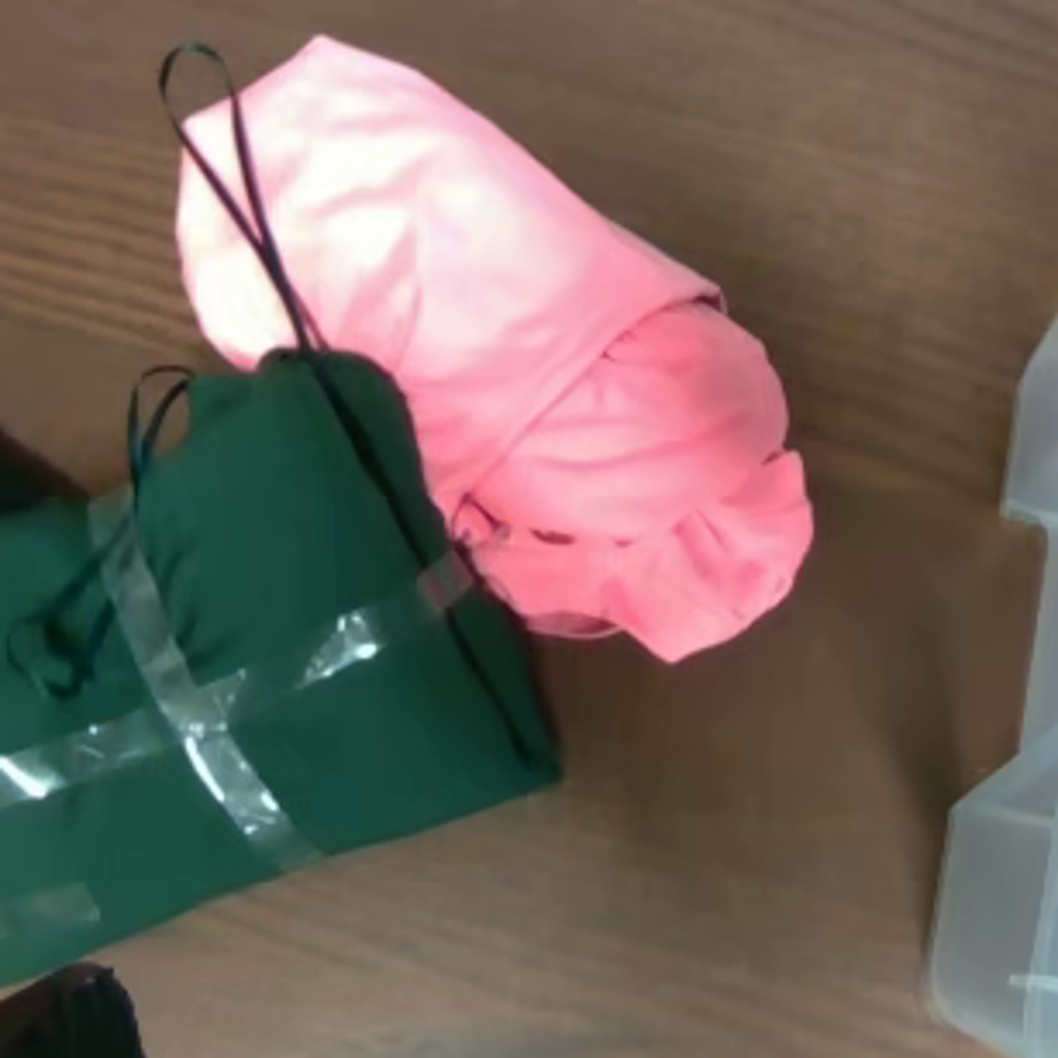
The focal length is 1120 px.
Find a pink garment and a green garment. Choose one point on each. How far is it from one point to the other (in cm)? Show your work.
Pink garment: pixel (594, 394), depth ≈ 32.8 cm
Green garment: pixel (398, 746), depth ≈ 30.9 cm
Offset across the image ≈ 11.4 cm
Depth offset = 32.8 - 30.9 = 1.9 cm
Straight-line distance = √(offset across the image² + depth offset²) = √(11.4² + 1.9²) = 11.6 cm
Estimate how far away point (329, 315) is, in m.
0.336
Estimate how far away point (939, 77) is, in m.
0.438
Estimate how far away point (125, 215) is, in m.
0.395
